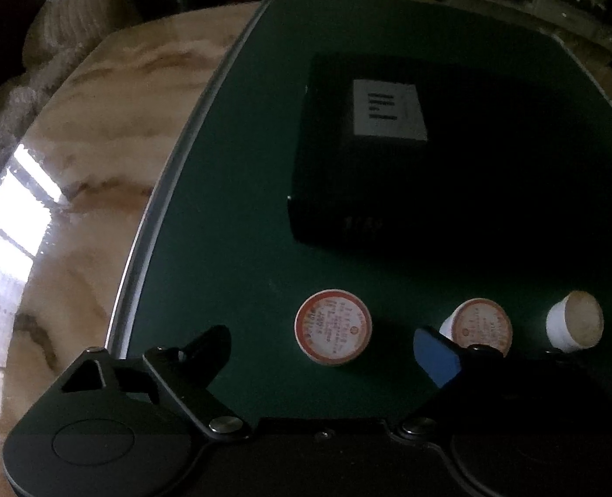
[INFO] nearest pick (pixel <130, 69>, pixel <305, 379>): pixel <305, 379>
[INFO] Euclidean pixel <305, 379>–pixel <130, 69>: 48 centimetres
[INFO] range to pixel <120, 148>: 29 centimetres
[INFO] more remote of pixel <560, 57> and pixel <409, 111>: pixel <560, 57>
